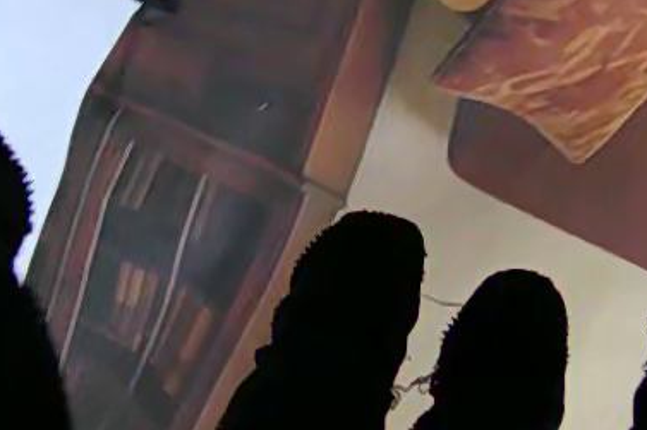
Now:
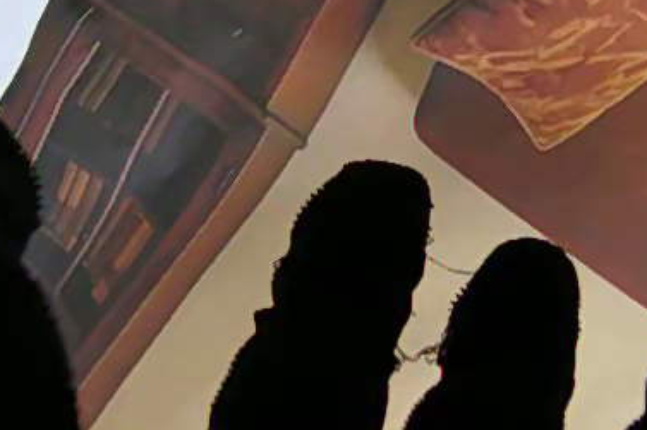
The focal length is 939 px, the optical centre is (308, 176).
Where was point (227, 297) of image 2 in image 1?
hidden
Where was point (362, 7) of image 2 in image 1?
[378, 59]
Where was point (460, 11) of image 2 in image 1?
[473, 44]
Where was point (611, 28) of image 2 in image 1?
[623, 31]
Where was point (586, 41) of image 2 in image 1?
[601, 49]
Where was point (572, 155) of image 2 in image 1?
[607, 162]
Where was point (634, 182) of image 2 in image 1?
out of view
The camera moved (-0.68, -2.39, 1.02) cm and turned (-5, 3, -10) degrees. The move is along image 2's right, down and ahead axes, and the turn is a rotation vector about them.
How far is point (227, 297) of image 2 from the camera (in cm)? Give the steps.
In image 1: hidden, so can't triangulate
Estimated depth ≈ 112.1 cm
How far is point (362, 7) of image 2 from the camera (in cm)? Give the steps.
In image 1: (378, 59)
Lens distortion: small
Without the rotation = (378, 59) rotated by (5, -3, 10) degrees = (356, -15)
Parallax in y = -15 - 7 = -22 px
Pixels from centre = -15 - 176 = -191 px
Depth = (focal length * move down - pixels from centre * move ahead) / parallax = (939 * (-2.39) - (-191) * 1.02) / (-22) = (-2244.21 - (-194.82)) / (-22) = -2049.39 / (-22) = 93.2 cm
